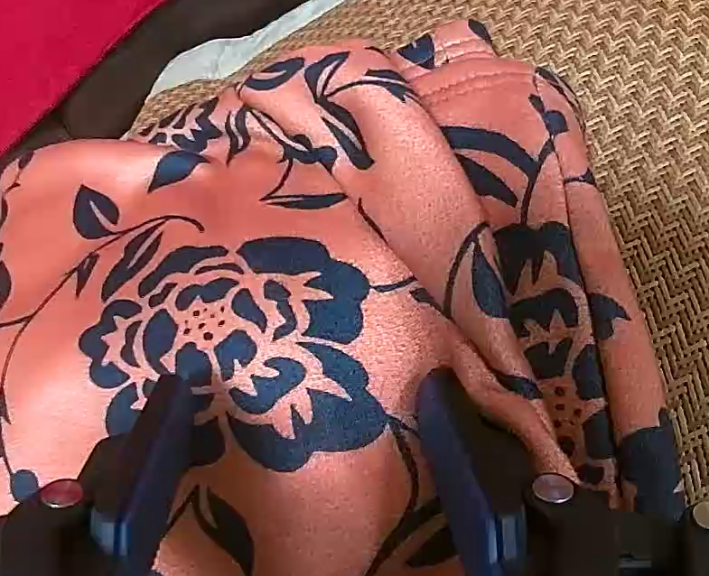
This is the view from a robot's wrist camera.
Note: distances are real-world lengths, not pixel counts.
The straight-line distance between pixel (112, 241) and pixel (298, 11) is 24.8 centimetres.
The distance from the camera to pixel (600, 101) is 17.8 centimetres.
Pixel (44, 193) appears at a camera distance of 18.7 centimetres.
From the look of it, pixel (27, 60) is 38.9 centimetres from the camera.
Measured point to point, pixel (600, 101) and pixel (44, 193) are 21.0 centimetres apart.
From pixel (124, 246) to pixel (27, 60) it is 36.3 centimetres.
Pixel (112, 241) sits 16.0 centimetres from the camera.
